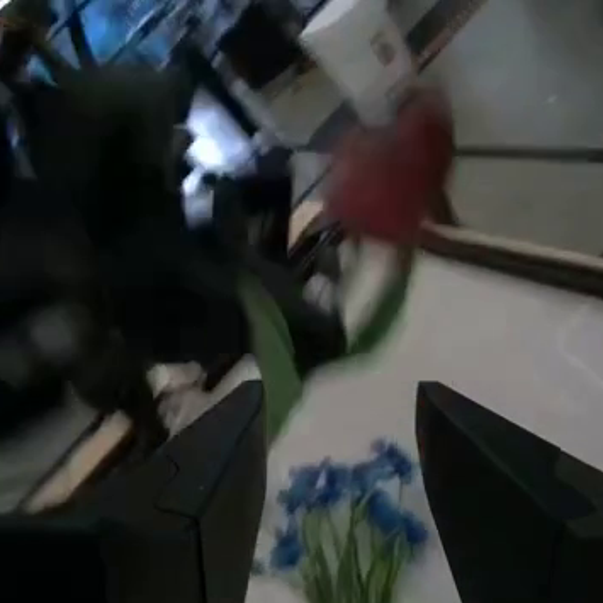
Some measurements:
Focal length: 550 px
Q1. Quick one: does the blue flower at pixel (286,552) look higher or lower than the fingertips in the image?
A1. lower

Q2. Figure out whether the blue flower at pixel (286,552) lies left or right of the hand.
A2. left

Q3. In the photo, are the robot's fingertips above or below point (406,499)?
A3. above

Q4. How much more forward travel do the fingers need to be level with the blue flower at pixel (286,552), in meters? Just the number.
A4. 0.286

